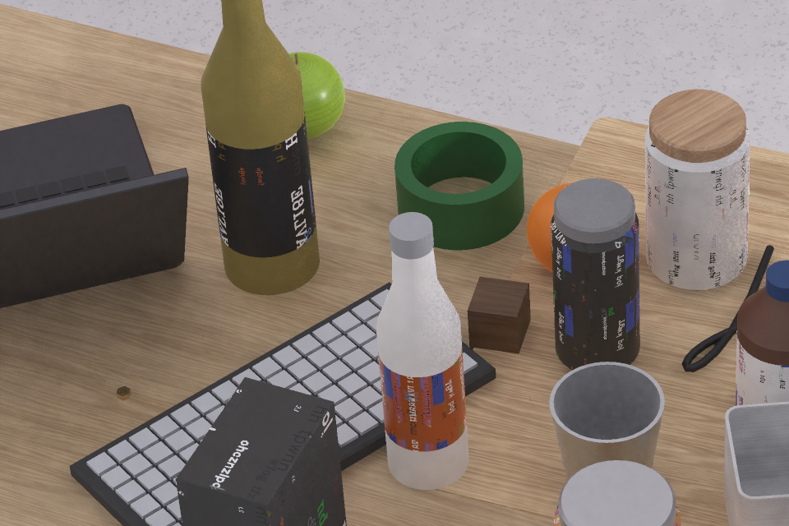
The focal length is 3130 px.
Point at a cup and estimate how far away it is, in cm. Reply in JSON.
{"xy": [606, 415], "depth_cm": 227.9}
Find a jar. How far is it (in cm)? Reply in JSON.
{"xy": [596, 274], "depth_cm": 229.2}
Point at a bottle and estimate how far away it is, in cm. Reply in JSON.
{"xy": [421, 365], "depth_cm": 220.7}
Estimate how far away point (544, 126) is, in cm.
357.1
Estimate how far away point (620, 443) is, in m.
2.197
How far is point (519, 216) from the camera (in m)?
2.503
